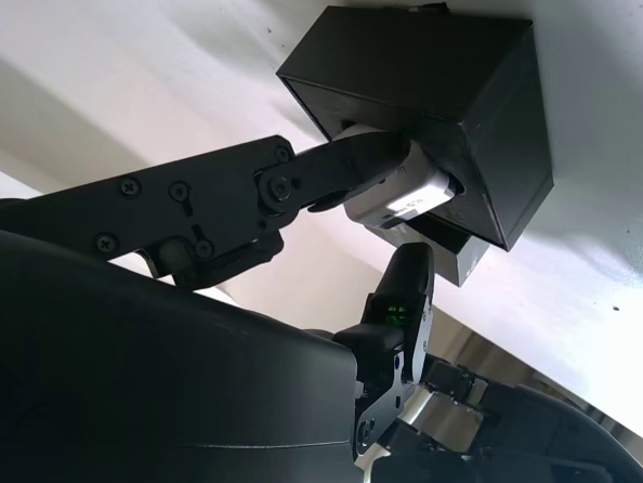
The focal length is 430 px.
What distance separates the box at pixel (477, 101) from the camera? 120 mm.
Is point (506, 81) at less than 200 mm from the camera? Yes.
What's the camera's distance to point (24, 177)? 751 mm.
